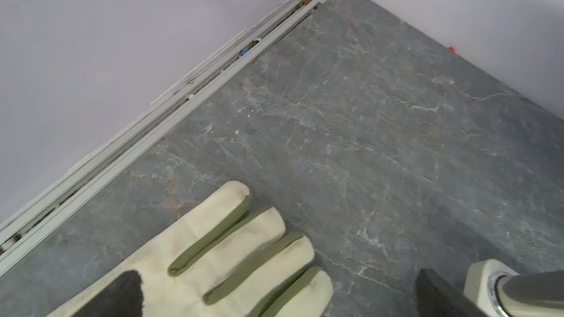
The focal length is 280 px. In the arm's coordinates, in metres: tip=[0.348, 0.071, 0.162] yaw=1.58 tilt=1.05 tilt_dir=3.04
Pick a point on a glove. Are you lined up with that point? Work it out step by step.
Glove: pixel (215, 292)
Where the gripper would land if it went straight down: (239, 305)
Offset right in the picture ~ -0.018 m
Offset up in the picture ~ 0.008 m
Picture right, in the arm's axes = (cos(yaw), sin(yaw)) = (cos(1.58), sin(1.58)) = (-0.009, 1.000)
Picture up, in the arm's axes = (-sin(yaw), cos(yaw)) = (-1.000, -0.009)
Move = offset right * picture right + offset up * picture up = -0.018 * (-0.009, 1.000) + 0.008 * (-1.000, -0.009) = (-0.008, -0.018) m
Target = tip + move = (0.348, 0.071) + (-0.008, -0.018) = (0.340, 0.053) m
Distance to move = sqrt((-0.008)**2 + (-0.018)**2) = 0.01970 m
Lined up (within 0.02 m)? 0.01970 < 0.02, so yes
